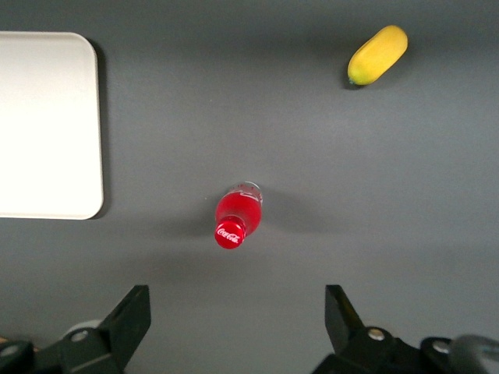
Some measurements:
the cap at [231, 229]_width: 2.9 cm
dist the bottle at [238, 212] to the cap at [231, 229]: 3.2 cm
